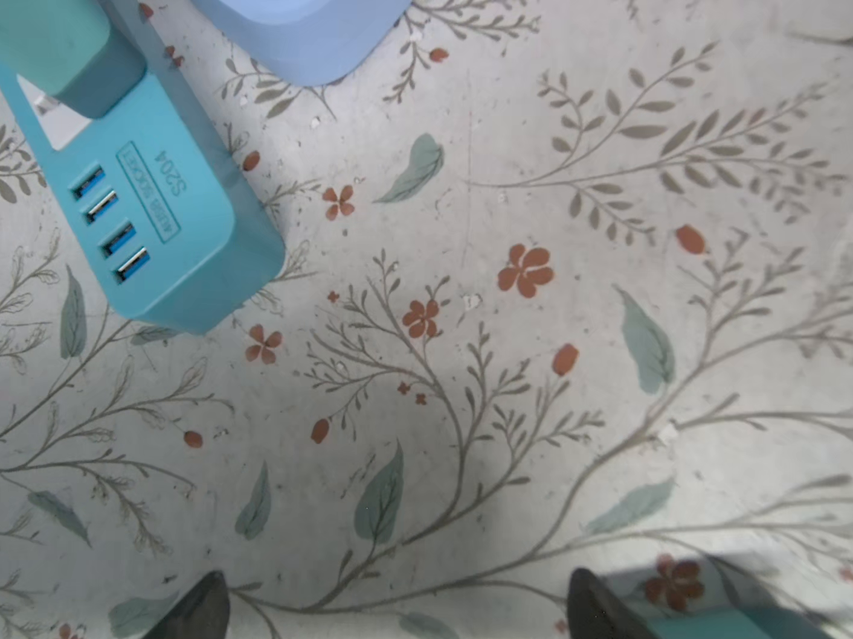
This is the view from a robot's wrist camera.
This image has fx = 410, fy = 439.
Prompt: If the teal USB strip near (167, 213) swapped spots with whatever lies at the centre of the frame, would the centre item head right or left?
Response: left

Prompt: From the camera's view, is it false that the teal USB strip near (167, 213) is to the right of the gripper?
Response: yes

